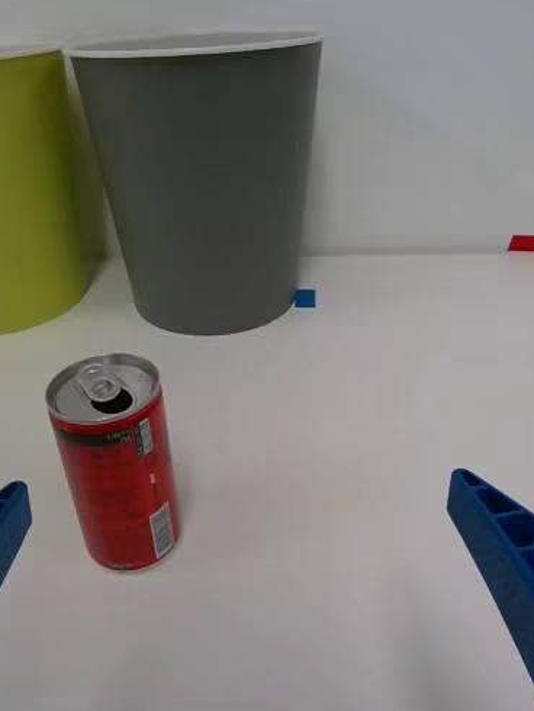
Q: Find the depth of the spot at [243, 274]. Measure in millimetres. A rough figure will do.
A: 469
Q: Could you estimate how far the spot at [86, 478] is from the camera in millimetres? A rough figure will do.
A: 256
Q: I'd like the distance from the camera to the spot at [126, 404]. Measure in millimetres. A rough figure will do.
A: 255
Q: Range to the spot at [331, 57] in millimetres? A rough figure will do.
A: 534
Q: From the camera, how far is the spot at [392, 629] in millimetres? A rough figure will do.
A: 269
Q: quick q: the spot at [502, 166] farther from cam than the spot at [48, 70]?
A: yes
Q: Can you measure the spot at [331, 57] to the spot at [86, 478] in millimetres? A rough figure will do.
A: 462
